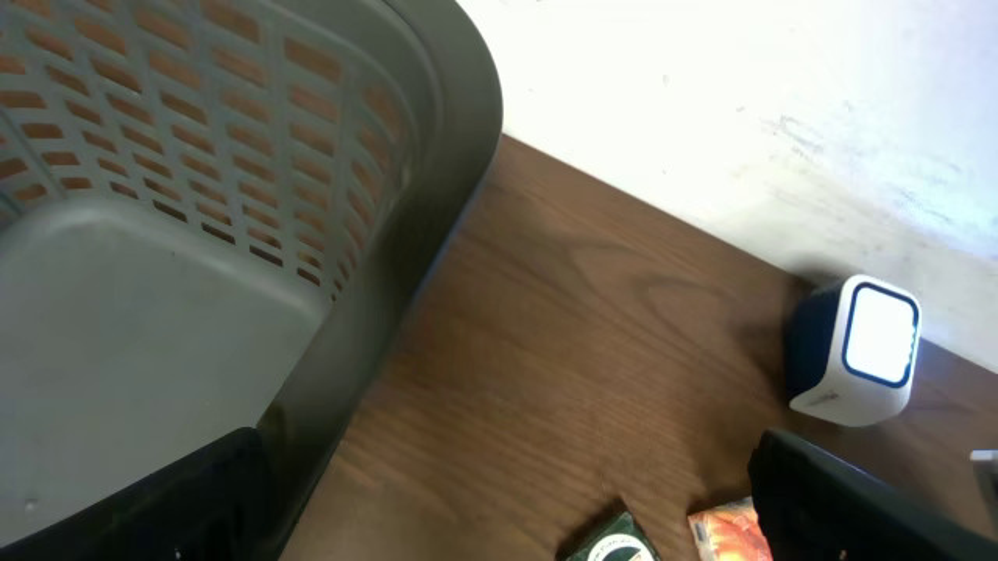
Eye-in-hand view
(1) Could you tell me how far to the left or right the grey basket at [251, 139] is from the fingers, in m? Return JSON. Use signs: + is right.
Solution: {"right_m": -0.127}
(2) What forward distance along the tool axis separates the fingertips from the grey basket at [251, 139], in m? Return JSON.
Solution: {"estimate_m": 0.191}
